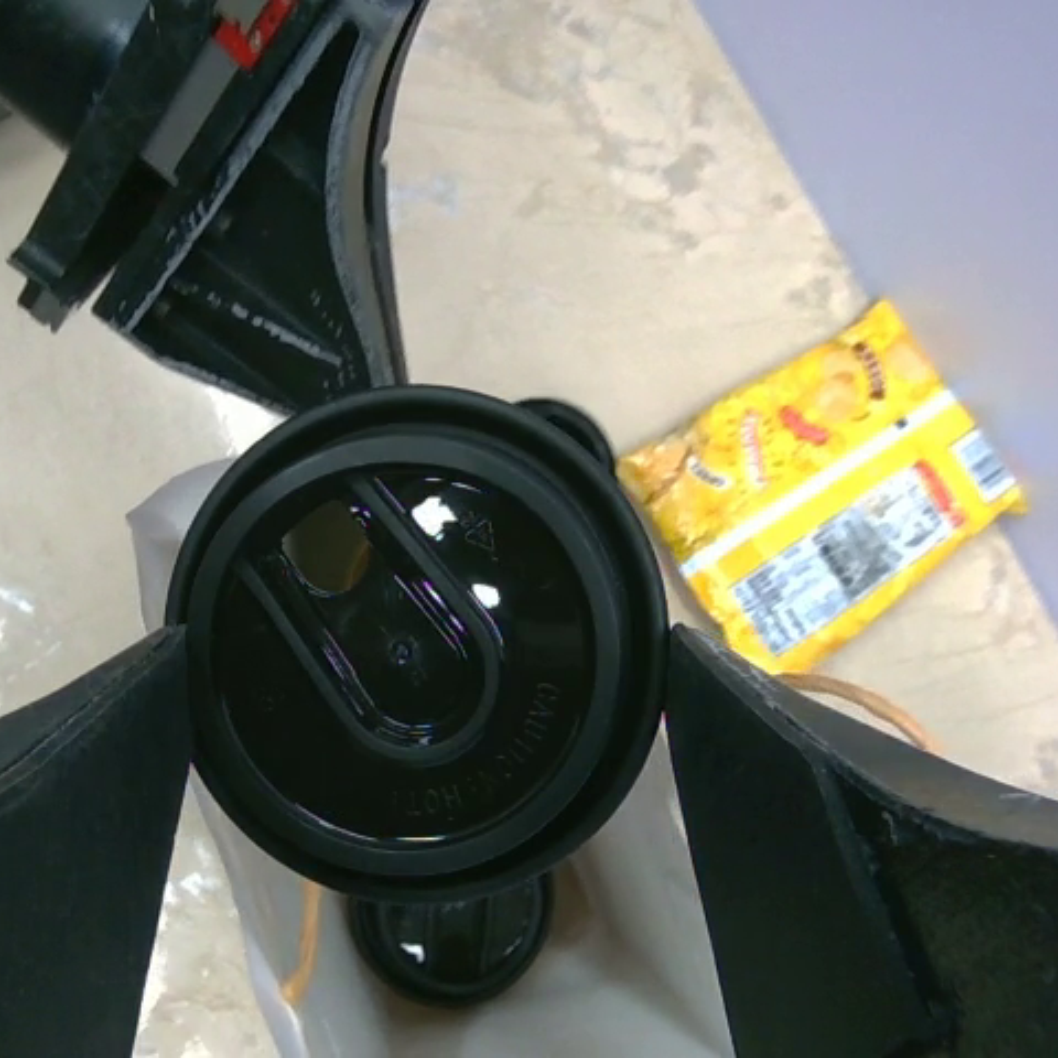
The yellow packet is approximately 157 mm in width.
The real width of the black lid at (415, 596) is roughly 76 mm.
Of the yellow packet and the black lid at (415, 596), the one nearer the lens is the black lid.
